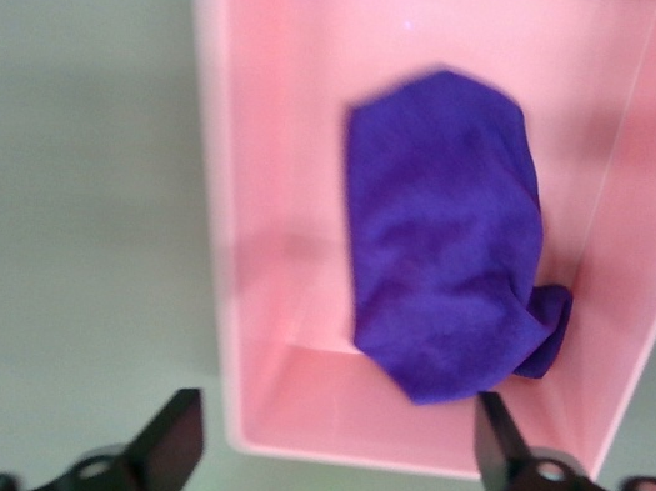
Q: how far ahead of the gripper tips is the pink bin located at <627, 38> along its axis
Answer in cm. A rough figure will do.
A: ~14 centimeters
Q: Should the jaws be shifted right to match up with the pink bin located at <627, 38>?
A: yes
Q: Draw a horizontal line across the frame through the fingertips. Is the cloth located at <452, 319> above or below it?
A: above
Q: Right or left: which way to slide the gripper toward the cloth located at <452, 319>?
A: right
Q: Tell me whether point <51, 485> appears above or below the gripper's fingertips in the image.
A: below
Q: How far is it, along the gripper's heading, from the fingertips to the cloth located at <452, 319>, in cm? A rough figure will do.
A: ~18 centimeters
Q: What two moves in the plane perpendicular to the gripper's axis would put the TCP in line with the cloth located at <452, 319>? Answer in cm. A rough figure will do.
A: 7 centimeters right; 3 centimeters down
